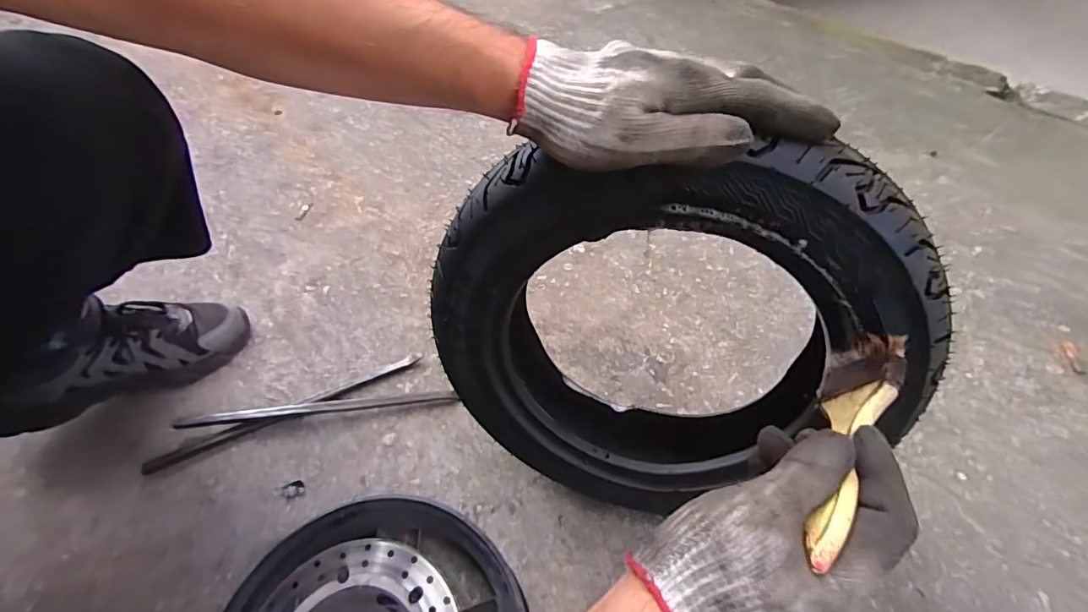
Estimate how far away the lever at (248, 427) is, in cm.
60.5
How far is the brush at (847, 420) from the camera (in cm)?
28.3
